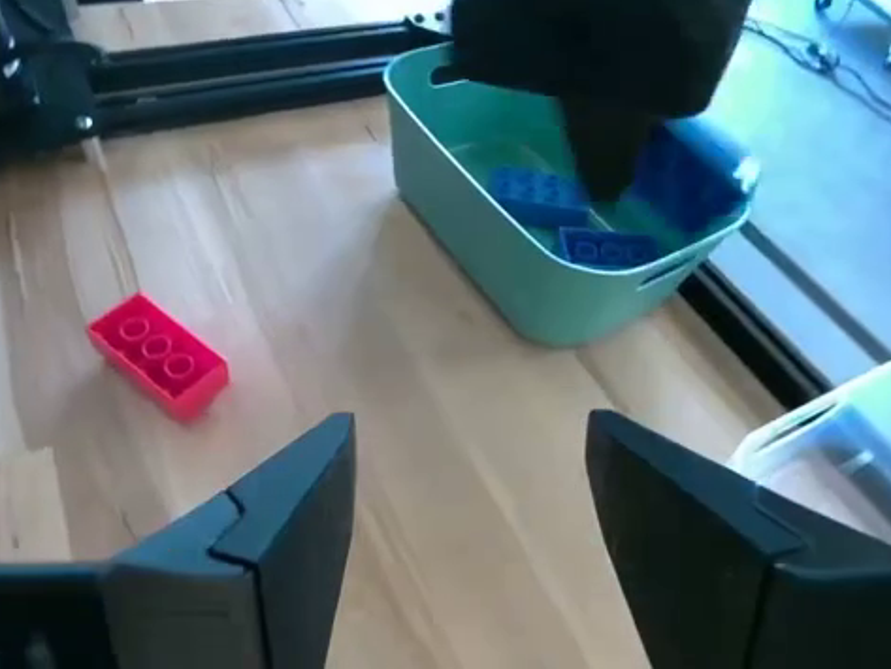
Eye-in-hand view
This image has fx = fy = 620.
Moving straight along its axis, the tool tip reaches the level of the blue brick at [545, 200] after 31 cm.
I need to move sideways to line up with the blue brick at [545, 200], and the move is 7 cm to the right.
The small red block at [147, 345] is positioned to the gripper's left.
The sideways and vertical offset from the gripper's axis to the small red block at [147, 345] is 14 cm to the left and 5 cm down.
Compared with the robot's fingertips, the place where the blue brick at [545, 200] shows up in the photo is higher.
